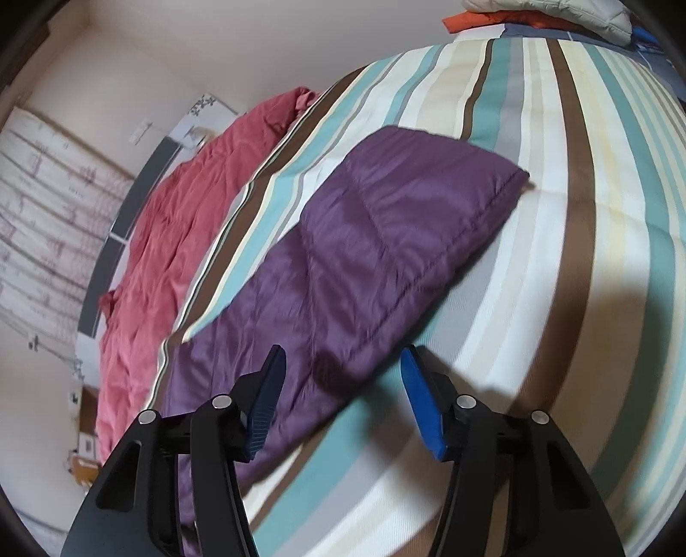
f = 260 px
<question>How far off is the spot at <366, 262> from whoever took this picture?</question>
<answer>Looks like 5.0 inches.</answer>
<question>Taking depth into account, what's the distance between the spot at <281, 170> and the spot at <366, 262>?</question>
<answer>Straight line: 8.2 inches.</answer>
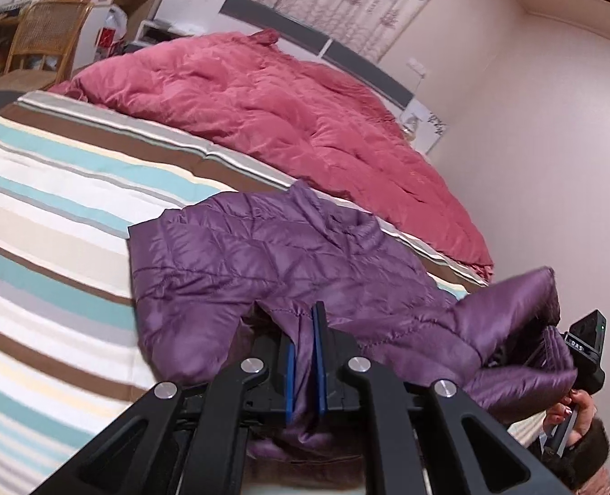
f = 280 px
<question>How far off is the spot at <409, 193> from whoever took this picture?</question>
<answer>Looks like 37.9 inches.</answer>
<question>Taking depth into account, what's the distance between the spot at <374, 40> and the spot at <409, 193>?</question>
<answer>Straight line: 72.2 inches.</answer>
